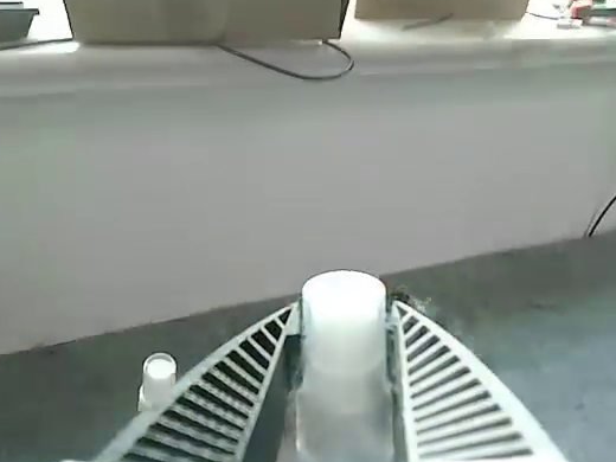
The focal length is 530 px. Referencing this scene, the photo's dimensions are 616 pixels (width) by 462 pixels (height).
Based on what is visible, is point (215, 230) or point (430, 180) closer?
point (215, 230)

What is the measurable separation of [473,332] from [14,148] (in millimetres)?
444

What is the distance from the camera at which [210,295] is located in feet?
1.771

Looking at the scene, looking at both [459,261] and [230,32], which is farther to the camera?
[459,261]

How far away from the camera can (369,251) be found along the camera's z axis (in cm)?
58.9

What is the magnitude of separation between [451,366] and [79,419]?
412mm

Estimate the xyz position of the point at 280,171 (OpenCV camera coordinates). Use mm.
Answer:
(-26, -55, 497)

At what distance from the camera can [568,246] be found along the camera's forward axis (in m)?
0.693

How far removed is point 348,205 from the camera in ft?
1.791

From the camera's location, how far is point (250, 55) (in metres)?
0.388

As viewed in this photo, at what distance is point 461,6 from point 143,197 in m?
0.347

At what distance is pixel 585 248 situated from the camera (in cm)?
69.3

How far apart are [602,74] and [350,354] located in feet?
1.895

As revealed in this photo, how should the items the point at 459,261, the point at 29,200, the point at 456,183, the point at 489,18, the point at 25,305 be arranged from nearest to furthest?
the point at 29,200, the point at 25,305, the point at 489,18, the point at 456,183, the point at 459,261

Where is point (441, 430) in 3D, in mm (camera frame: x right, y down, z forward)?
(23, 34, 90)

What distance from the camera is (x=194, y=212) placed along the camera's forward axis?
0.487 meters

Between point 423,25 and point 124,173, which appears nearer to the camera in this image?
point 124,173

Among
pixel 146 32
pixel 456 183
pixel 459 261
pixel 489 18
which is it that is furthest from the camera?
pixel 459 261

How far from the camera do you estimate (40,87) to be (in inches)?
14.67

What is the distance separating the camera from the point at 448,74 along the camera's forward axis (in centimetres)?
50.0

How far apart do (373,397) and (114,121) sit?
1.168 feet

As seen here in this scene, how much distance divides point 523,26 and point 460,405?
1.698ft

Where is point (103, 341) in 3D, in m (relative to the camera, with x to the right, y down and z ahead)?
(-0.192, 0.104, 0.509)
